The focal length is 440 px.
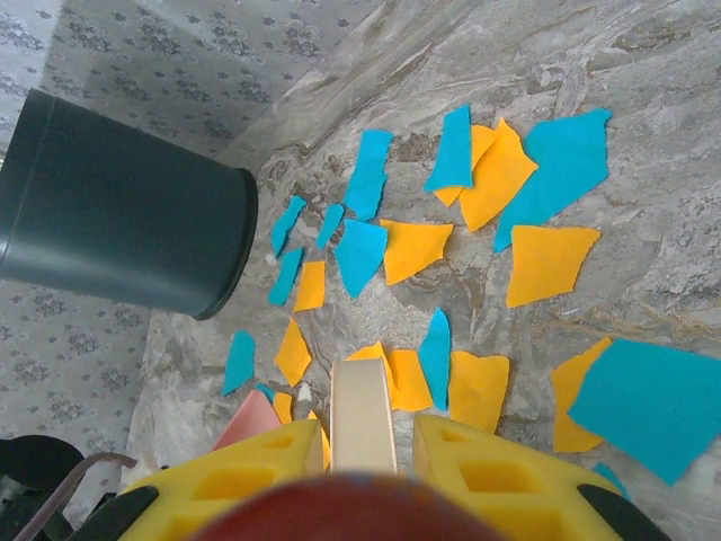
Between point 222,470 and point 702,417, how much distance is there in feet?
0.69

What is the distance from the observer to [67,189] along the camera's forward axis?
0.45 m

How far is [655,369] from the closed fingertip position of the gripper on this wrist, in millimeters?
179

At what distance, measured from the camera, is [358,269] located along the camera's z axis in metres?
0.39

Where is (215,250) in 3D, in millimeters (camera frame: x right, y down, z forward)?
(-184, -25, 552)

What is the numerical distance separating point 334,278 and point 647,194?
26.5 centimetres

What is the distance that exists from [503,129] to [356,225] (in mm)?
157

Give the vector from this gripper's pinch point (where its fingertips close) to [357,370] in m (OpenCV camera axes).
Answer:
(-0.002, -0.011, 0.015)

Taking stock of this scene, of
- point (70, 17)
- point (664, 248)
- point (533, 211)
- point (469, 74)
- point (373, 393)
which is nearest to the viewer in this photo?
point (373, 393)

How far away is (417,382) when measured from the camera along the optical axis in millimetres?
312

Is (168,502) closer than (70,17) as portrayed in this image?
Yes

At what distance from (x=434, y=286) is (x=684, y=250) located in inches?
6.09

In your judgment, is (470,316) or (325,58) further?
(325,58)

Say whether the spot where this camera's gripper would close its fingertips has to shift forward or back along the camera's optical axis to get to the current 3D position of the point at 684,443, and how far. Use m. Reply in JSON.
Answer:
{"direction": "forward", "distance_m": 0.098}

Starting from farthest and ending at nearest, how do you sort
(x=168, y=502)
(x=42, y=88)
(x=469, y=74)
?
(x=42, y=88)
(x=469, y=74)
(x=168, y=502)

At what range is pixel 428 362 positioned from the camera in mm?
310

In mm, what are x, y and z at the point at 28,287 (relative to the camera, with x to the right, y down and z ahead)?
(-571, 29, 746)

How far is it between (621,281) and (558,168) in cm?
8.2

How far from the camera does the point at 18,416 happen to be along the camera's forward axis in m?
0.69

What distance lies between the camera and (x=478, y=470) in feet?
0.23

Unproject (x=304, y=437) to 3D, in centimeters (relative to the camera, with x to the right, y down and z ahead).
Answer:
(-1.0, 3.0, 8.0)

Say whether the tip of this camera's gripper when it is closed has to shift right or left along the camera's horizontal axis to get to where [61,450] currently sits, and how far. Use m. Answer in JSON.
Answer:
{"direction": "left", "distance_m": 0.229}

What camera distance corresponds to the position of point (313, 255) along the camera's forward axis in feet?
1.50

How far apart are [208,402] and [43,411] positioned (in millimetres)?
372

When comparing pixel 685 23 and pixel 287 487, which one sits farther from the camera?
pixel 685 23

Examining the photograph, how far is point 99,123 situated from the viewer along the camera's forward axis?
49.5 centimetres

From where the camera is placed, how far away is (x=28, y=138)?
0.43 metres
